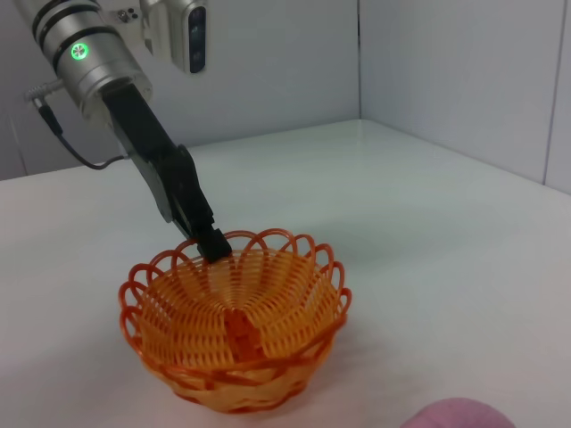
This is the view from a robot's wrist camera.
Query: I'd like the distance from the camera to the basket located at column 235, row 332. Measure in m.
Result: 0.351m
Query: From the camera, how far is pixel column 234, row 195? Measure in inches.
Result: 24.4in
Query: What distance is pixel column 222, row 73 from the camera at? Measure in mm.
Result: 799mm
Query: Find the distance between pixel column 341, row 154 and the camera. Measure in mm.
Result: 733mm
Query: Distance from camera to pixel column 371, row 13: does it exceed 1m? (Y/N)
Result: N
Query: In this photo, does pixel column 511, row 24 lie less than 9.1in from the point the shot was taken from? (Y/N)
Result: N
